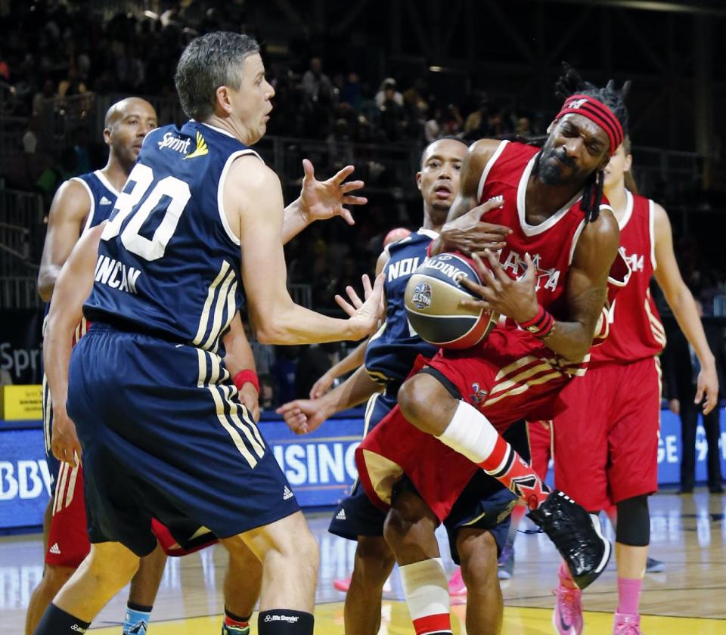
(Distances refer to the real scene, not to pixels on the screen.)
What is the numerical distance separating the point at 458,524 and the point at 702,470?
31.3ft

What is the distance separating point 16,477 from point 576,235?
6506 mm

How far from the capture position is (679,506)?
37.5ft

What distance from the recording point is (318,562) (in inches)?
144

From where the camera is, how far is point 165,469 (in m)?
3.54

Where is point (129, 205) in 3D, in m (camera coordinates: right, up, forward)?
(-0.70, 0.34, 3.72)

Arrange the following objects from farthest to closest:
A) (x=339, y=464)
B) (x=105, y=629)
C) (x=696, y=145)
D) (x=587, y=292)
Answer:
(x=696, y=145), (x=339, y=464), (x=105, y=629), (x=587, y=292)

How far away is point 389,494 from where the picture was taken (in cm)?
455

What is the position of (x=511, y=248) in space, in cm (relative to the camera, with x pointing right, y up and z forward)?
(53, 24, 436)

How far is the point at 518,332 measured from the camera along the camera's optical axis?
4410mm

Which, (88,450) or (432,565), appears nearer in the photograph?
(88,450)

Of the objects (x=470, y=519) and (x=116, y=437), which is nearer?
(x=116, y=437)

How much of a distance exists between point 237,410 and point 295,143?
13670 millimetres

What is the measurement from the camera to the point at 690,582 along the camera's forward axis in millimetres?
7027

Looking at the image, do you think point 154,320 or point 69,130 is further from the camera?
point 69,130

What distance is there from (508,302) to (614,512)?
6.84 feet

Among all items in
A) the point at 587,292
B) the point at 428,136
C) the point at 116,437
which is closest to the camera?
the point at 116,437

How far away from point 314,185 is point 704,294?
1561cm

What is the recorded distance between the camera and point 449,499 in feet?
14.6

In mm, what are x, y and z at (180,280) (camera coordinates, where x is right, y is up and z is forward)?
(-536, 110, 3615)

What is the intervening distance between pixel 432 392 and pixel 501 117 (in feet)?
59.0

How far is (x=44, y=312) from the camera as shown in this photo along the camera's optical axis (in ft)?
39.4

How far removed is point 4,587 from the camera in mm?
7105
